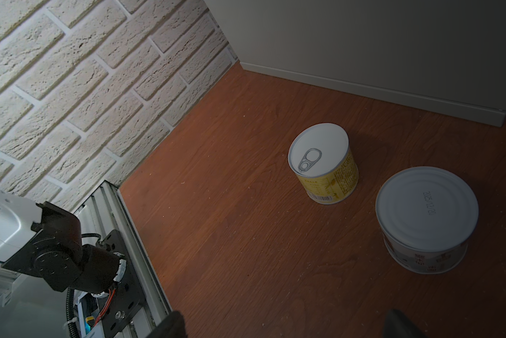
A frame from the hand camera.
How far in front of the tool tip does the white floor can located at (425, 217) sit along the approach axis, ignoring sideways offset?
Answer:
10.6cm
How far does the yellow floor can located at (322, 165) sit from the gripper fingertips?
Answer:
20.2cm
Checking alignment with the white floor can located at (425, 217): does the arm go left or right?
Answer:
right
